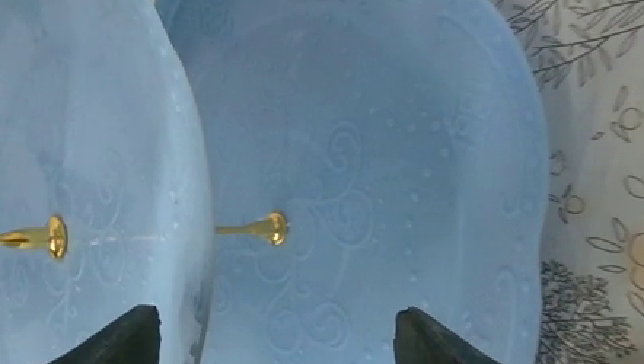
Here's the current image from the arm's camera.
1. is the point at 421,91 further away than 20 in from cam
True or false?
False.
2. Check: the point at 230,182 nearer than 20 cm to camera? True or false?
False.
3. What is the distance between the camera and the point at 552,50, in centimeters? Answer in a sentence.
The camera is separated from the point at 552,50 by 20.1 cm.
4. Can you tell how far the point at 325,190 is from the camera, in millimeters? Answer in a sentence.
The distance between the lens and the point at 325,190 is 258 mm.
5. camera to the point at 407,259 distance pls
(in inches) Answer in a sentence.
Seen from the camera, the point at 407,259 lies at a depth of 9.1 in.
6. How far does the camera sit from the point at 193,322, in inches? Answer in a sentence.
The camera sees the point at 193,322 at a depth of 5.7 in.
